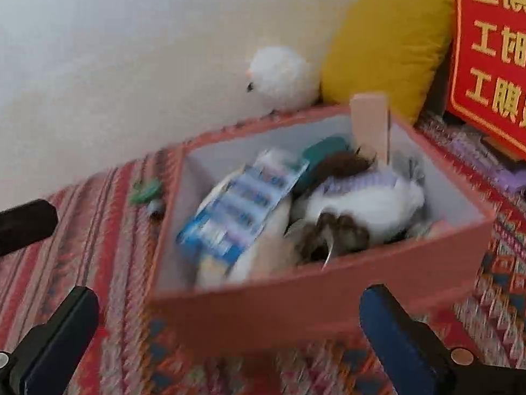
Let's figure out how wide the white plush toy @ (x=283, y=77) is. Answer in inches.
Roughly 8.3 inches

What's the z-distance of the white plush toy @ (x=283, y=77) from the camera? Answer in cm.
Roughly 83.7 centimeters

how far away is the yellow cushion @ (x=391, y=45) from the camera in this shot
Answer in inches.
Roughly 25.8 inches

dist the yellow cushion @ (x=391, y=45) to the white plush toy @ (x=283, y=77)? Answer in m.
Roughly 0.298 meters

